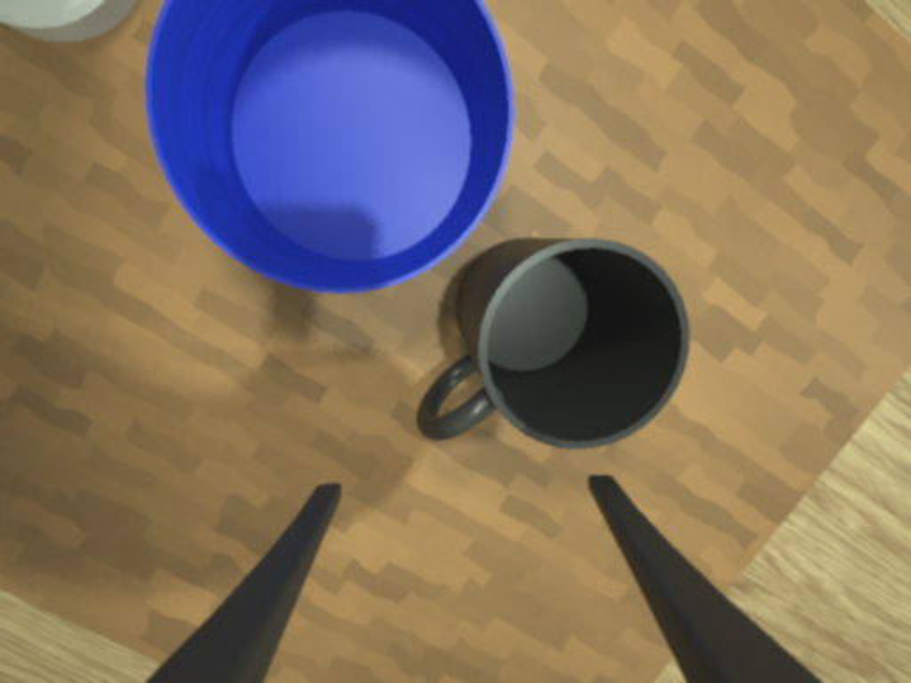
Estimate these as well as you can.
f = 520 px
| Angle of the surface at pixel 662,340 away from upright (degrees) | 0 degrees |
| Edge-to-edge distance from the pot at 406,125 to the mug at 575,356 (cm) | 1.6 centimetres |
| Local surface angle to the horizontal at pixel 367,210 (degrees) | 0 degrees |
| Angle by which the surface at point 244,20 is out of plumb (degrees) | 9 degrees |
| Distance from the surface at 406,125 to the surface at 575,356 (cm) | 14.8 centimetres |
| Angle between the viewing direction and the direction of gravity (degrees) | 12 degrees |
